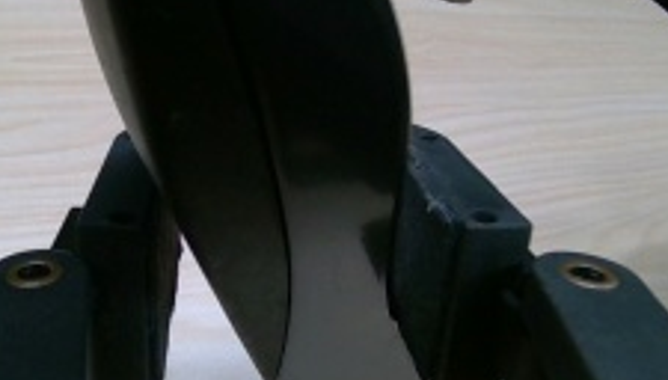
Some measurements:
1. Depth to the point at (81,277), please. Reply in plain English.
It's roughly 2.7 inches from the lens.
2. Which one is closer to the lens, the point at (40,256) or the point at (636,78), in this image? Reply in plain English.
The point at (40,256), I think.
3. Give the depth of the point at (381,108) relative to the camera. Reply in plain English.
Depth: 2.8 inches.
4. Find the distance between the point at (467,366) and the camera. Reply in plain English.
I'd estimate 3.5 inches.
5. What is the distance between the camera and the point at (155,105)? Reply in plain English.
That's 2.5 inches.
